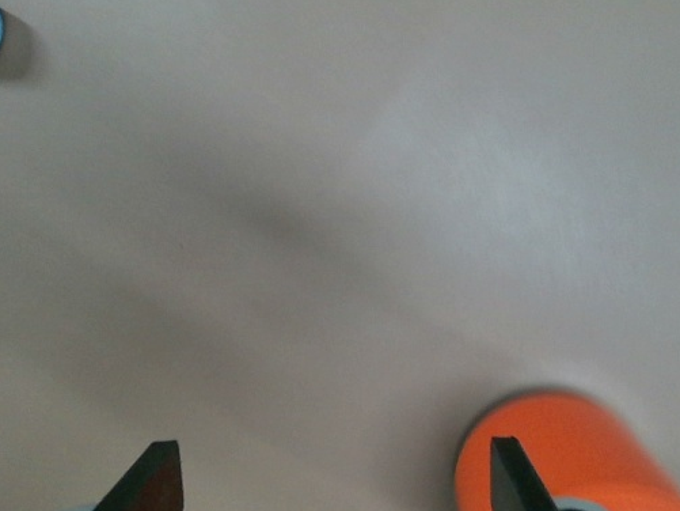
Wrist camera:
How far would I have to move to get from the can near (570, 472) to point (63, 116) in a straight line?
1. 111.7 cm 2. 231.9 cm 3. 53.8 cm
3
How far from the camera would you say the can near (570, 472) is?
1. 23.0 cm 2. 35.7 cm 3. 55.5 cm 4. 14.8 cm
2
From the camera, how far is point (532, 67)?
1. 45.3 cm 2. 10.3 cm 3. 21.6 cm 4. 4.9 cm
1
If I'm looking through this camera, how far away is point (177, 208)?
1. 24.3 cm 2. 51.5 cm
2
